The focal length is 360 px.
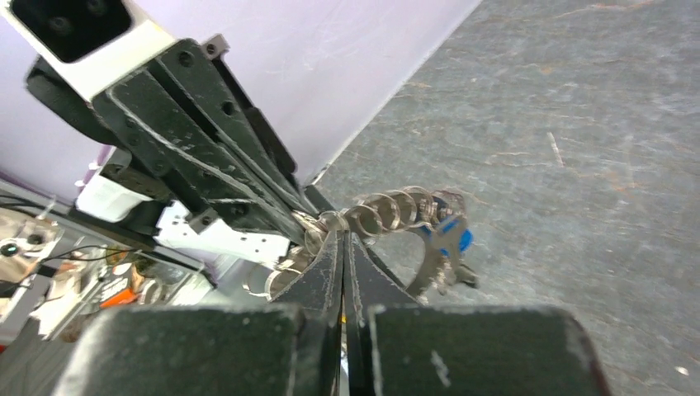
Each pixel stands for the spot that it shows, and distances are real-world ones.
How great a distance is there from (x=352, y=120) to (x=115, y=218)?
53.7cm

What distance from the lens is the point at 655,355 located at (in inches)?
14.62

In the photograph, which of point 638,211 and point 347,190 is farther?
point 347,190

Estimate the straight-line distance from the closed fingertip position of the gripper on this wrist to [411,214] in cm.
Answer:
5.2

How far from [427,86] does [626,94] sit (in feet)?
1.154

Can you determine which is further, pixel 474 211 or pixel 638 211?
pixel 474 211

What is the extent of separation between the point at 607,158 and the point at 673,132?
7.8 centimetres

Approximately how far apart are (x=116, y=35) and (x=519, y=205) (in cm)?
51.7

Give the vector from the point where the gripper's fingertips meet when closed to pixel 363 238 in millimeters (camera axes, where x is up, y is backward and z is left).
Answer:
(-2, -22, -9)

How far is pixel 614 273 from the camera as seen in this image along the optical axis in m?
0.424

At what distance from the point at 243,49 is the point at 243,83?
0.210 ft

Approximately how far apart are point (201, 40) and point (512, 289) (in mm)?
640

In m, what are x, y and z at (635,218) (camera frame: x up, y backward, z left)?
(-0.024, -0.439, -0.357)

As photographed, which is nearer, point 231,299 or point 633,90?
point 633,90

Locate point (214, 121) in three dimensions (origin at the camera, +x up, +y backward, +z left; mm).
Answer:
(39, -182, 69)

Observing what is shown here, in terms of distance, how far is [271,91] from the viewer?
726mm

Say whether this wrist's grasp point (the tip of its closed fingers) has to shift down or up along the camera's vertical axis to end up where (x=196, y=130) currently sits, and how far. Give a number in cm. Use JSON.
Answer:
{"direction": "up", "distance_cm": 5.2}

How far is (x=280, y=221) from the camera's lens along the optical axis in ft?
0.568

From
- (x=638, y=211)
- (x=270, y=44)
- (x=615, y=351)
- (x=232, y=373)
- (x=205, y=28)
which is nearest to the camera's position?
(x=232, y=373)

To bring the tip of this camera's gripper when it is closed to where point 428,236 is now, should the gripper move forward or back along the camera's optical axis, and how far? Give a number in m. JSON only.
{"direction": "forward", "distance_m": 0.052}

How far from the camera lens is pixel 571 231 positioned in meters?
0.471

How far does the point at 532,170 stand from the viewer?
21.36 inches

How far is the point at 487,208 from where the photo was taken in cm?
55.2

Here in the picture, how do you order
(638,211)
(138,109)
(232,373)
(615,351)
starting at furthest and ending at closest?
(638,211) > (615,351) > (138,109) > (232,373)

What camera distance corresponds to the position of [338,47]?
29.58 inches

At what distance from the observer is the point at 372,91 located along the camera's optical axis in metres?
0.844

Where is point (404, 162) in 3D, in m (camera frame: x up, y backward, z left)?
(0.071, -0.691, -0.109)
